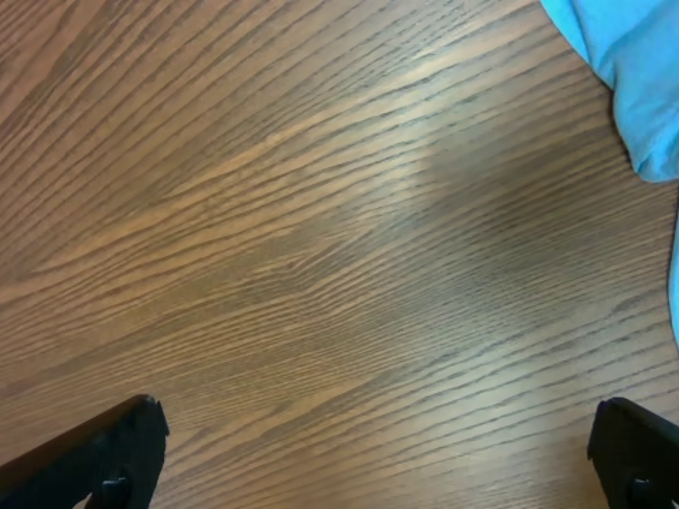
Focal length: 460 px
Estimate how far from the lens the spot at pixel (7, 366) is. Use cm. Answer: 40.6 centimetres
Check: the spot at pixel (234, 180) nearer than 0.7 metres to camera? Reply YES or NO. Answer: YES
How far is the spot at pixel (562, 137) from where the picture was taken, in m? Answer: 0.222 metres
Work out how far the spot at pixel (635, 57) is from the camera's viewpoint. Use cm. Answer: 18.8 centimetres
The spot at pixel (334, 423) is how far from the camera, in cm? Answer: 32.5 centimetres
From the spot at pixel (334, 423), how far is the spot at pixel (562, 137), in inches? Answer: 9.3 inches
